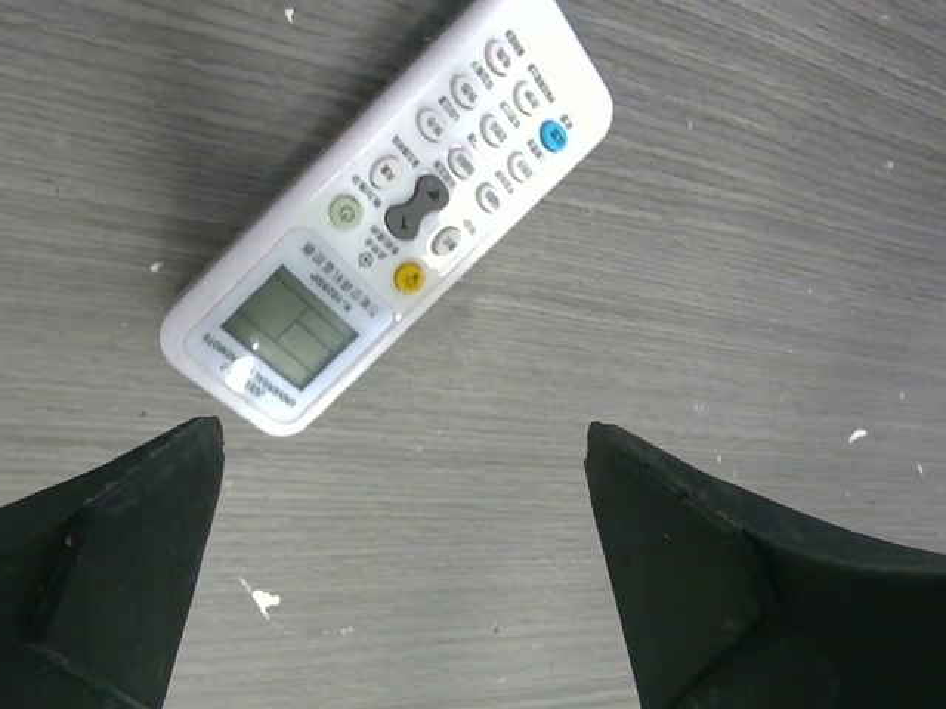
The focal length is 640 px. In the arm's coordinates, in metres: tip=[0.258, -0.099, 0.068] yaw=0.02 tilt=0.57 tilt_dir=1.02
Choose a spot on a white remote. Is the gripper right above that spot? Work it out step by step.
White remote: at (489, 118)
Spot straight below the gripper: (364, 379)
Gap right in the image ≈ 0.033 m
Gap up in the image ≈ 0.068 m
Image right, in the arm's axes = (cos(yaw), sin(yaw)) = (cos(0.02), sin(0.02)) = (1.000, 0.020)
Image up, in the arm's axes = (-sin(yaw), cos(yaw)) = (-0.020, 1.000)
Move = gap right × image right + gap up × image up = 0.033 × (1.000, 0.020) + 0.068 × (-0.020, 1.000) = (0.032, 0.069) m
New position = tip + move = (0.258, -0.099) + (0.032, 0.069) = (0.290, -0.030) m
Length of the move = √(0.032² + 0.069²) = 0.076 m
Lined up (within 0.02 m)? 0.076 ≥ 0.02, so no
